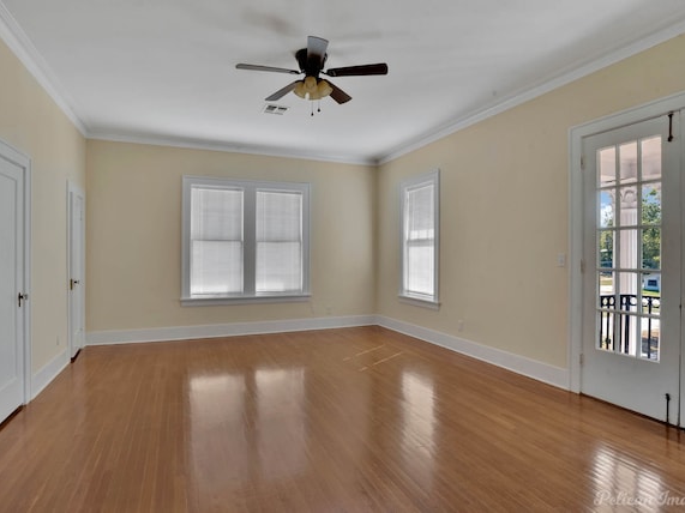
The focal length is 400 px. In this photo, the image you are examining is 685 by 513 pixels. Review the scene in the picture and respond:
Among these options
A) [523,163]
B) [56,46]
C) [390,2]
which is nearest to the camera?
[390,2]

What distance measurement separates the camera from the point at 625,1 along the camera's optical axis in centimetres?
275

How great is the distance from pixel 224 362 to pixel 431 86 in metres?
3.89

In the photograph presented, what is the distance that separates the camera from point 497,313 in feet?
15.3

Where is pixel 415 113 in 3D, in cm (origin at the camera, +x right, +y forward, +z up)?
(91, 497, 178)

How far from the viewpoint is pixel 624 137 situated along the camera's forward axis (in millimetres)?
3354

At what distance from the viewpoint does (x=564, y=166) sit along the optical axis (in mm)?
3866

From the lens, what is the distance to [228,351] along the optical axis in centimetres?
533

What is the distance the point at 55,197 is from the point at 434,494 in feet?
14.9

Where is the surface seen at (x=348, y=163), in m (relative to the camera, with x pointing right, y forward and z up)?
(0.11, 7.22, 1.67)

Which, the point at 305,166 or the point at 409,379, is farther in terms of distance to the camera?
the point at 305,166

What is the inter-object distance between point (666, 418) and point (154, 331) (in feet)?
19.7

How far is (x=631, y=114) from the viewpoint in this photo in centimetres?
329

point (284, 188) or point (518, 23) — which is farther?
point (284, 188)

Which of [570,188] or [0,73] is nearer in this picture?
[0,73]

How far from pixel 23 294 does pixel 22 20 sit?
2.14 metres

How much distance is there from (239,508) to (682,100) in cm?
400

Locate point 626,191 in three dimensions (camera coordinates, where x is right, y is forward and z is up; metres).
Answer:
(2.38, 3.35, 0.55)

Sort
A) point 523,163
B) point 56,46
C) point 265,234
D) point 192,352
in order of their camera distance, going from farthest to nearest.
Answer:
1. point 265,234
2. point 192,352
3. point 523,163
4. point 56,46

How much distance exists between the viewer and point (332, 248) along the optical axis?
23.3ft

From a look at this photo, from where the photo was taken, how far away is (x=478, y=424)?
3036 millimetres

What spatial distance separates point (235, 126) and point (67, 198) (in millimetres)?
2201

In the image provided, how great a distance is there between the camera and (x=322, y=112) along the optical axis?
489cm
